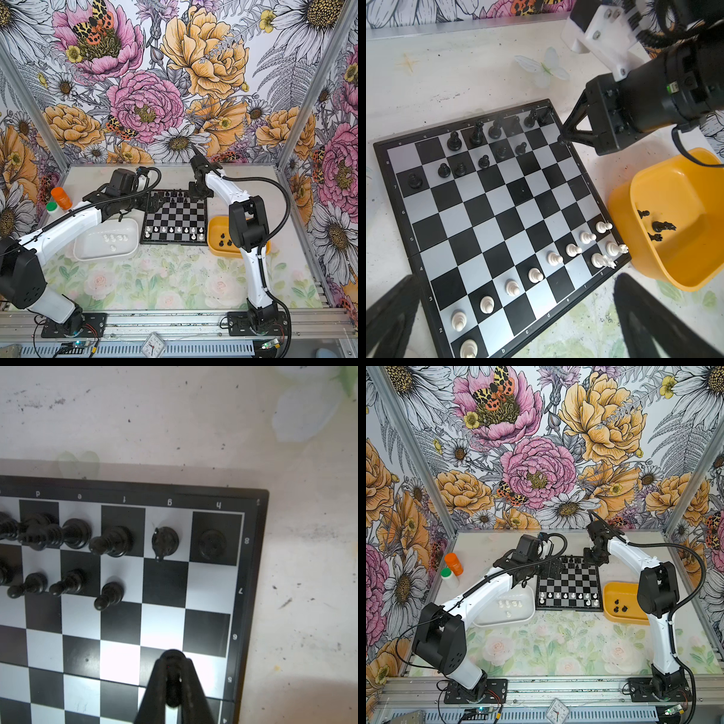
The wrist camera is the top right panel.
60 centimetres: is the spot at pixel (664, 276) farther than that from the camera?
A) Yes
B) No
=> B)
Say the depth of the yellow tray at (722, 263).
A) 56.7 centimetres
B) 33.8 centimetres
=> B)
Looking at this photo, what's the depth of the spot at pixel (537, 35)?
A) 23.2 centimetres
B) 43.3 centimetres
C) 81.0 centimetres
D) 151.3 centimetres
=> B)
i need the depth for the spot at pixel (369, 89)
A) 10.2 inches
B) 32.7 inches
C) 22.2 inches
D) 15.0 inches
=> A)
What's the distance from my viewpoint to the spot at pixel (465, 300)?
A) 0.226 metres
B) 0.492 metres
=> A)
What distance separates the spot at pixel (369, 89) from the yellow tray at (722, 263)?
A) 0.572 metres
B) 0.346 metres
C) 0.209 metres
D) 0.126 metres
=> A)
